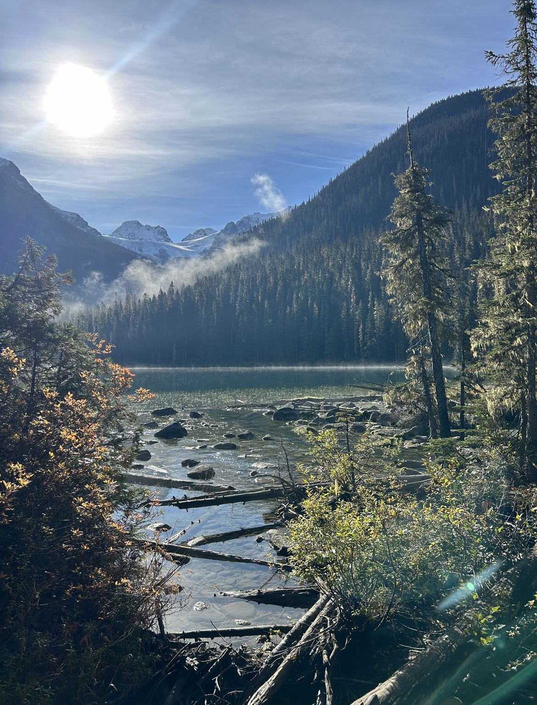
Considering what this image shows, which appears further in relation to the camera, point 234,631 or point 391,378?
point 391,378

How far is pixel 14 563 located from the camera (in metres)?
5.83

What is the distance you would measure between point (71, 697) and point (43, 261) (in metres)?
8.02

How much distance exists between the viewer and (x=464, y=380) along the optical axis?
22859 mm

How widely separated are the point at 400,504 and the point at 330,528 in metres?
2.34

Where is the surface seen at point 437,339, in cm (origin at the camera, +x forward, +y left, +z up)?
(2083, -790, 61)

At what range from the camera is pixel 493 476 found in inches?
412

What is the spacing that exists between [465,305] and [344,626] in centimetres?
2201

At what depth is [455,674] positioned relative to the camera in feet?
16.3

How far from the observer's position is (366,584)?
656 centimetres

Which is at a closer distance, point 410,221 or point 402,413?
point 410,221

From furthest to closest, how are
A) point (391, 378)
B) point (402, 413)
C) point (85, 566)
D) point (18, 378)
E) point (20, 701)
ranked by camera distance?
point (391, 378), point (402, 413), point (18, 378), point (85, 566), point (20, 701)

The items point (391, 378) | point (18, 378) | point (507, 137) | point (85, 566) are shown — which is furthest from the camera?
point (391, 378)

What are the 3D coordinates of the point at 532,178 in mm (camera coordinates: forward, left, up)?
(13359, -7903, 5220)

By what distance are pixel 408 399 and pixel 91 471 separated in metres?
19.1

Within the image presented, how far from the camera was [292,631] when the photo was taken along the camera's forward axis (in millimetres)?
6383

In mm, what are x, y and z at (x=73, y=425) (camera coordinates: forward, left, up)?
(7422, 3244, -1211)

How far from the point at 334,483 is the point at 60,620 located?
6.44 meters

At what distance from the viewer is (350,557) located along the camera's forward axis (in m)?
6.61

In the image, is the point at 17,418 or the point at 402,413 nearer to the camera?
the point at 17,418

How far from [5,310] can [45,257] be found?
1.82m

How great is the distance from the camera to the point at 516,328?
512 inches

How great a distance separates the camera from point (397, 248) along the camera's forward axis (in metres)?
21.3
